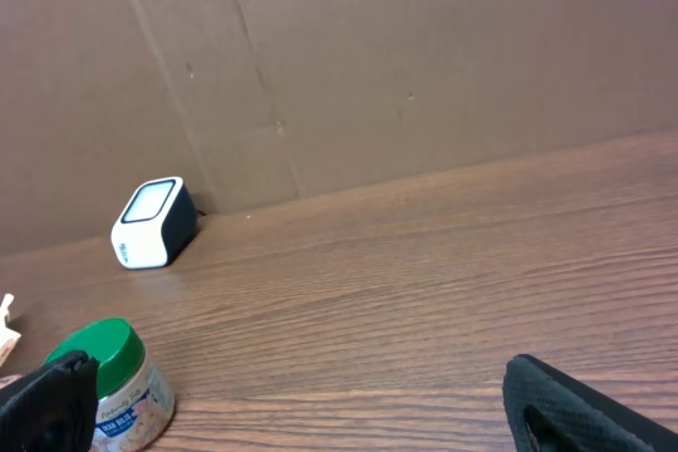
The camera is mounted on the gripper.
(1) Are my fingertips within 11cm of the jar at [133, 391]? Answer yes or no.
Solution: No.
